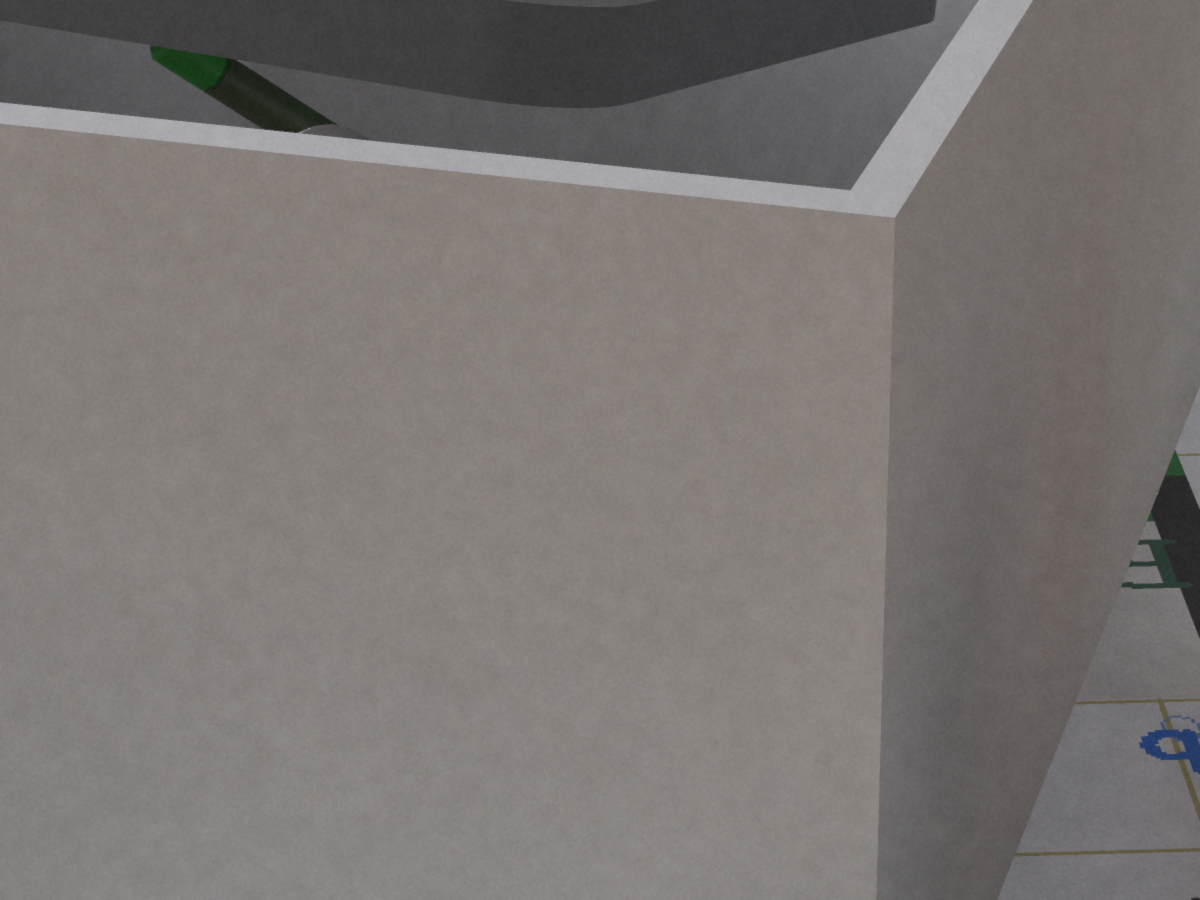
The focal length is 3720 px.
Depth of the point at (x=1149, y=299) from the viewer? Answer: 76.6 centimeters
Which is nearer in depth, the point at (x=758, y=767) or the point at (x=1101, y=868)? Answer: The point at (x=758, y=767)
Please tell me the depth of the point at (x=815, y=824) as seen from the camera. Answer: 55.4 centimeters
Work out how far the point at (x=187, y=111) is from the camera's viewpoint. Answer: 91.6 centimeters
camera to the point at (x=267, y=561) distance pls Answer: 56.3 centimeters
Find the distance between the point at (x=221, y=770) and the camera. Answer: 58.2 centimeters
